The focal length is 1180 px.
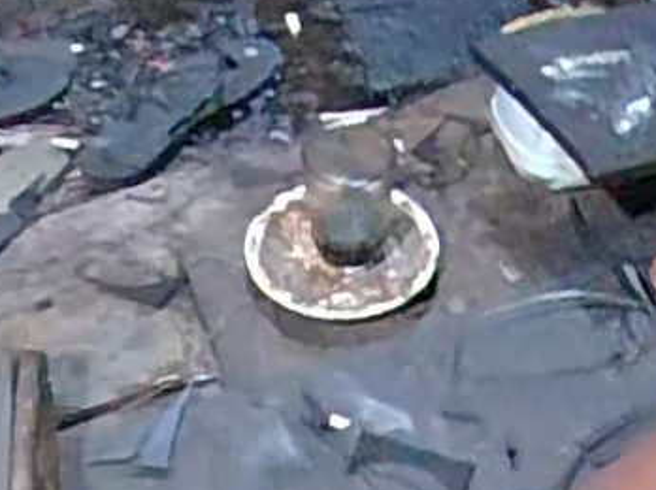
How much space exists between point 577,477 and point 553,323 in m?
0.11

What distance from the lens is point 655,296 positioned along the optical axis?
803 mm

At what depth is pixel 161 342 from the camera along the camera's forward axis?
0.81 metres

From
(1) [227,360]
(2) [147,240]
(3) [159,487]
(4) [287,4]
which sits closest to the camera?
(3) [159,487]

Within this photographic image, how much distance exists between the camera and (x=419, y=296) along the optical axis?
0.84m

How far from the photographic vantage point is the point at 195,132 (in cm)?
102.4

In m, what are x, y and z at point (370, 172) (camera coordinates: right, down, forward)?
(0.034, -0.058, 0.945)

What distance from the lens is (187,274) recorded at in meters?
0.86

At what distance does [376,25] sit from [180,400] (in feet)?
1.75

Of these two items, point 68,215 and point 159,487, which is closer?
point 159,487

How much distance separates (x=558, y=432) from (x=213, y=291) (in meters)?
0.26

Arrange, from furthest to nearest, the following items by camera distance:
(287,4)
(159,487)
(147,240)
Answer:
(287,4)
(147,240)
(159,487)

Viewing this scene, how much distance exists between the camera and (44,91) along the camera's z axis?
105.5 centimetres

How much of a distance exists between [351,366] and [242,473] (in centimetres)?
10.6

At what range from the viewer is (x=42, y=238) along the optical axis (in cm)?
91.2

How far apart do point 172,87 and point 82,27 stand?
130mm

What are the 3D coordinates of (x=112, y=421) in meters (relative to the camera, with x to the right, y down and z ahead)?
(-0.141, 0.115, 0.767)

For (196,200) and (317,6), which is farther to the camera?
(317,6)

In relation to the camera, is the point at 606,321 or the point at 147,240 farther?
the point at 147,240

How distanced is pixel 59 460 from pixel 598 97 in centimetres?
44.2

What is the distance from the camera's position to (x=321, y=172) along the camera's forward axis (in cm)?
93.7

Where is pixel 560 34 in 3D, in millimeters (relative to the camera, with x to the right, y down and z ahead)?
(176, -159, 902)

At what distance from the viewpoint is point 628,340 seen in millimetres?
778
